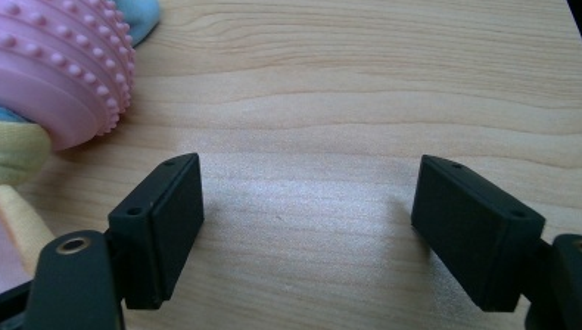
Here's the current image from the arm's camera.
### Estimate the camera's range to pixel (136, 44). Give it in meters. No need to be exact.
Approximately 0.14 m

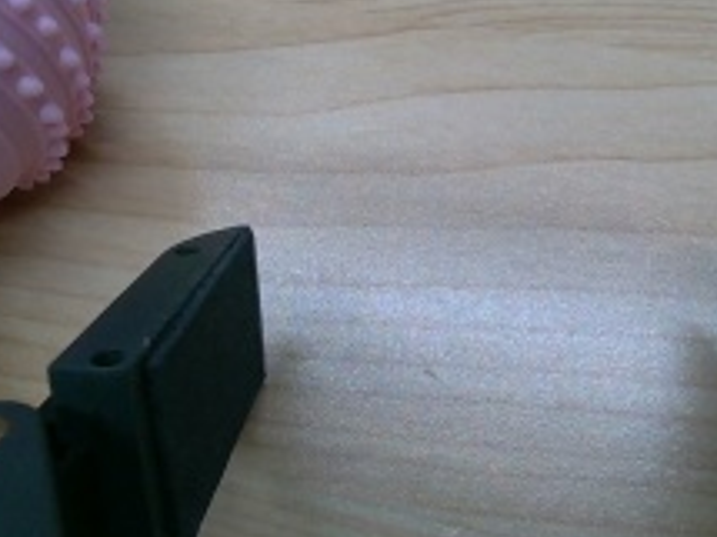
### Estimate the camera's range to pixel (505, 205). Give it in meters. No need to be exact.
Approximately 0.11 m

